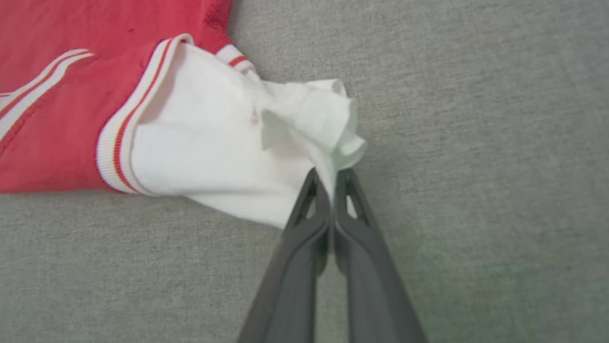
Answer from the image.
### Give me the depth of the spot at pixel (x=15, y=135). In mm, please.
167

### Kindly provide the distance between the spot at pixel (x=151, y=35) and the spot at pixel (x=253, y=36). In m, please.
0.061

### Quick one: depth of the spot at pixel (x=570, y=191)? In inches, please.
4.2

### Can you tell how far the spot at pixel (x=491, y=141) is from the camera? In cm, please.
12.1

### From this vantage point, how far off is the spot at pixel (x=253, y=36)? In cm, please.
17.3

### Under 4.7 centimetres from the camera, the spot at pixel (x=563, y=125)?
Nope.

